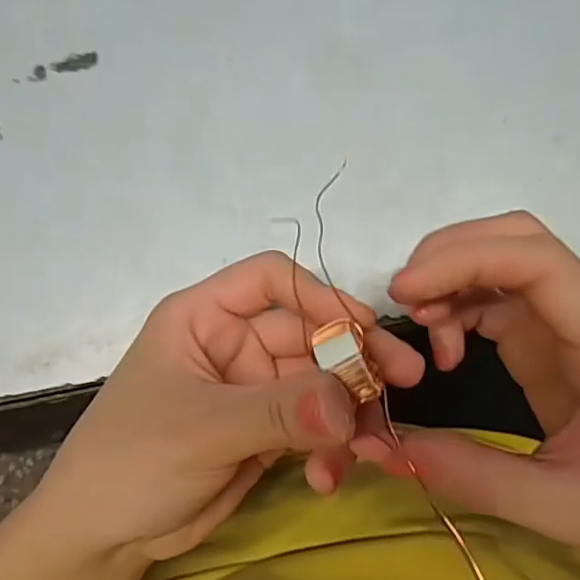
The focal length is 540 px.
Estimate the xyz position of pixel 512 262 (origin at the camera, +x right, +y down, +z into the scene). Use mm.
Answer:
(63, -8, 151)

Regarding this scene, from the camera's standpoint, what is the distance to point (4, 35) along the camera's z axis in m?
0.26

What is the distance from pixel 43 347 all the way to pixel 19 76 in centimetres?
12.9

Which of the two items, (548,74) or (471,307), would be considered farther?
(548,74)

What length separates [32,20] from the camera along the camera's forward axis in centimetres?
25.7

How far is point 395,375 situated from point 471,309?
58 millimetres

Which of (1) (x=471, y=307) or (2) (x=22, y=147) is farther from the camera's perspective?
(2) (x=22, y=147)

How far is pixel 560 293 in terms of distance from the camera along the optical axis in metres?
0.15

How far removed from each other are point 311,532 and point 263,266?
15.8 cm

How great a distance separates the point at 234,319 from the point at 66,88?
0.15 m

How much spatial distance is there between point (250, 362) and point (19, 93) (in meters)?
0.17

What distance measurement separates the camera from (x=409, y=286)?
0.522 feet

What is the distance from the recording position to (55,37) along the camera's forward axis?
0.26 m

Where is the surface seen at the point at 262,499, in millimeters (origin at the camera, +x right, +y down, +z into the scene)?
(-16, 118, 308)

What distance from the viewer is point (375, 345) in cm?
16.8

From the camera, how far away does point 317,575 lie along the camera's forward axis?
25.2 centimetres

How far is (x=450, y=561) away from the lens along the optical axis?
258 mm

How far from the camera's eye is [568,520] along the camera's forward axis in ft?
0.52

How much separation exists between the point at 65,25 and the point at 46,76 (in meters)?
0.03

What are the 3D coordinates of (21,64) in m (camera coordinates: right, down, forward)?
(-0.127, -0.108, 0.254)

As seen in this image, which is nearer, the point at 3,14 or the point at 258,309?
the point at 258,309
